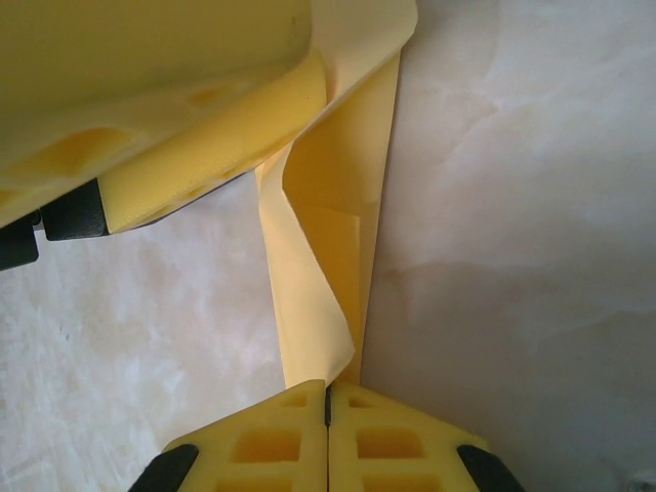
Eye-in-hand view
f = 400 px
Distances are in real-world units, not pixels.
the spot at <326, 247> to the spot at <144, 337> dist: 10 centimetres.
Euclidean distance the paper seen at <330, 246> to the spot at <412, 114>: 3 centimetres.
the spot at <144, 337> depth from viewpoint: 15 centimetres.
distance from camera to the paper seen at <330, 246>: 9 centimetres.
further back: the spot at <326, 247> or the spot at <88, 331>: The spot at <88, 331>.
